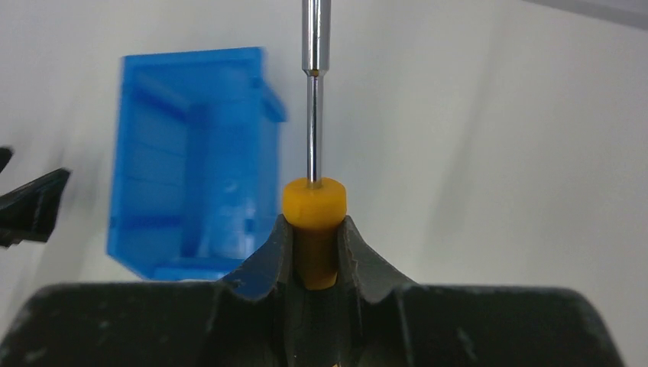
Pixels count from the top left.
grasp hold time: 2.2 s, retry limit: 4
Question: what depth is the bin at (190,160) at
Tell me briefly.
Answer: 42.9 cm, roughly.

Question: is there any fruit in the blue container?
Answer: No, it looks empty.

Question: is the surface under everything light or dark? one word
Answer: Light

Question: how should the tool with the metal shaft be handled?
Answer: Keep a firm grip on its handle so the metal shaft doesn't swing or slip.

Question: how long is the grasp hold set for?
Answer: The grasp hold time is set to 2.2 s.

